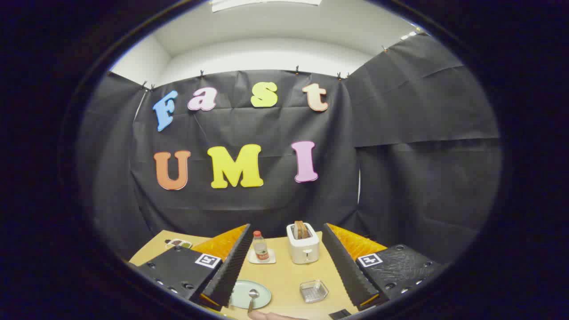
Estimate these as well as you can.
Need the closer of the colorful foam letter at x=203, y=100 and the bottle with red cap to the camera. The bottle with red cap.
